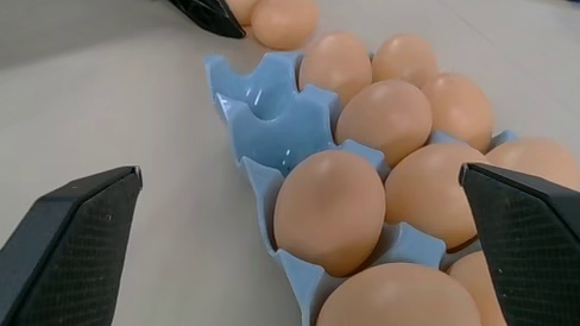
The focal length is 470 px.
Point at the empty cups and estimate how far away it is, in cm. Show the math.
Location: (263, 107)
Edges: (222, 117), (338, 109)
Span in pixels = √((338 − 222)² + (117 − 109)²) = 116 px
Real span ≈ 6.2 cm
Distance from the camera = focal length × real span / span in pixels = 470 × 6.2 / 116 = 25.1 cm
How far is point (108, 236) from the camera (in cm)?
8.4
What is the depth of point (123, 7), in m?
0.362
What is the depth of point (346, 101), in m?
0.257
